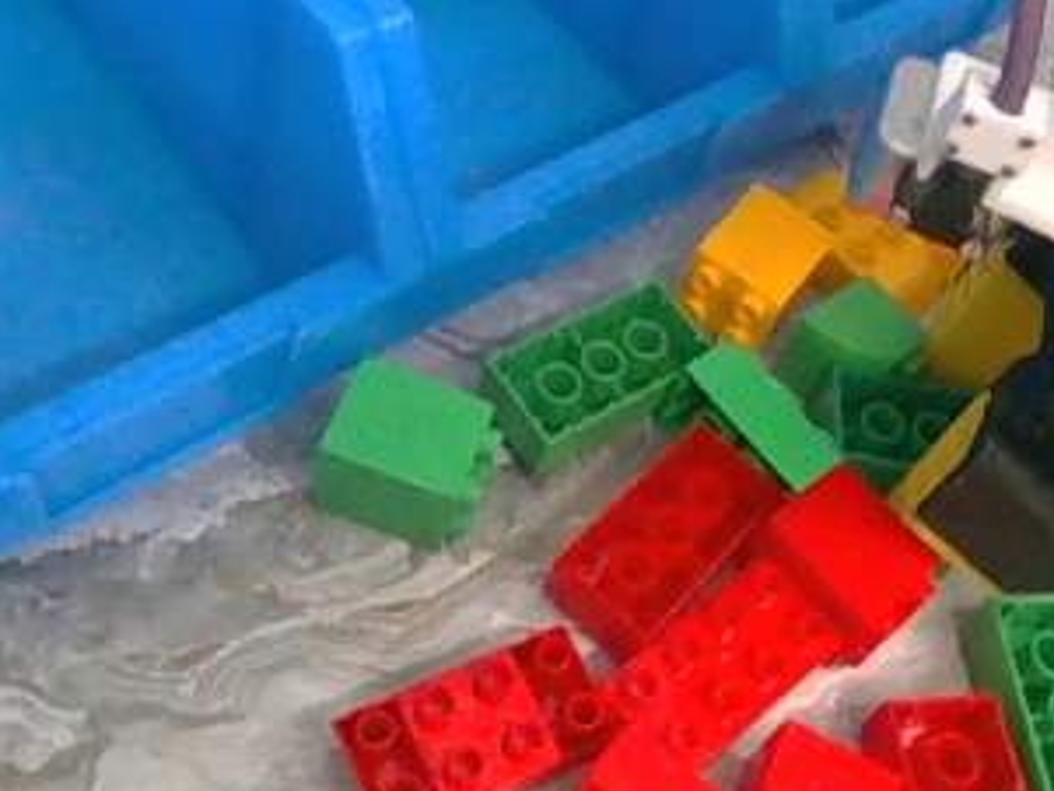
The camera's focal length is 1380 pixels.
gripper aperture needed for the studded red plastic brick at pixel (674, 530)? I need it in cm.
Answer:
3.1cm
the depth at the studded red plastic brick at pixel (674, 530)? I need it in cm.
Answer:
37.5cm
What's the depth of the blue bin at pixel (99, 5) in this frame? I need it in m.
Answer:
0.438m
